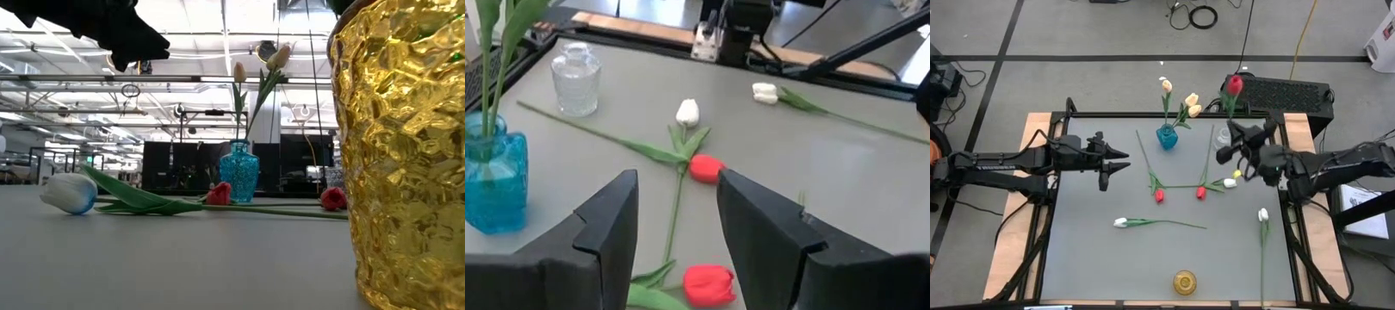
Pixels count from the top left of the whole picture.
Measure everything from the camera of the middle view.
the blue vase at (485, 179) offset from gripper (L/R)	Left 151mm.
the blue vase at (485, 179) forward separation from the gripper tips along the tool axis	160mm.
